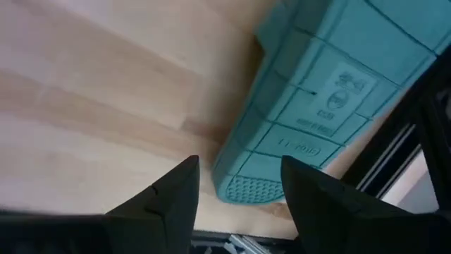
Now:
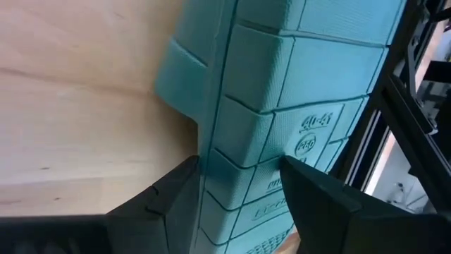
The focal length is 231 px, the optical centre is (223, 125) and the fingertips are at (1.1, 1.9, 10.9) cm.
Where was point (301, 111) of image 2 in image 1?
[342, 61]
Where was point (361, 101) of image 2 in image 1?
[395, 90]
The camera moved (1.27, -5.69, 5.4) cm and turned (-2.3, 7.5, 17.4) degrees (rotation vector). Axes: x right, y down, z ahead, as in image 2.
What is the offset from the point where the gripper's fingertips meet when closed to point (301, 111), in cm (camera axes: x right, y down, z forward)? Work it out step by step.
Match in image 1: (342, 61)
Lens distortion: small
Without the rotation = (342, 61) rotated by (2.3, -7.5, -17.4) degrees = (283, 27)
Parallax in y = 27 - 111 = -84 px
Pixels from centre = 27 - 125 = -98 px
Depth = (focal length · move down - pixels from centre · move ahead) / parallax = (231 · (-5.69) - (-98) · 5.4) / (-84) = (-1314.39 - (-529.2)) / (-84) = -785.19 / (-84) = 9.3 cm
Right of the camera = (x - centre x) · depth / focal length = (301 - 223) · 9.3 / 231 = 3.1 cm
Down from the camera = (y - centre y) · depth / focal length = (111 - 125) · 9.3 / 231 = -0.6 cm
From the fingertips = (right, down, depth) - fingertips = (3.1, -0.6, 9.3) - (1.1, 1.9, 10.9) = (2.0, -2.5, -1.6) cm
Between the fingers? no
